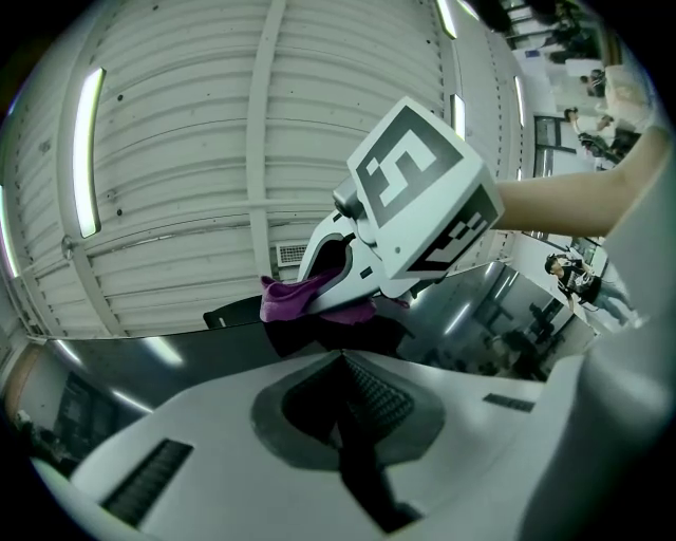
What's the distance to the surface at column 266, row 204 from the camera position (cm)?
88.6cm

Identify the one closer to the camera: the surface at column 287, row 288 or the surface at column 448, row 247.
the surface at column 448, row 247

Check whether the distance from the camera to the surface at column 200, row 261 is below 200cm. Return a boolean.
true

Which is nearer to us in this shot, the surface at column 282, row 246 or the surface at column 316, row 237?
the surface at column 316, row 237

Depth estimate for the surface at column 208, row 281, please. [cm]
113.7cm

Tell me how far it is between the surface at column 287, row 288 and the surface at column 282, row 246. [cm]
95.6cm

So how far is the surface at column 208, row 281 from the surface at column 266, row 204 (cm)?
86.2cm

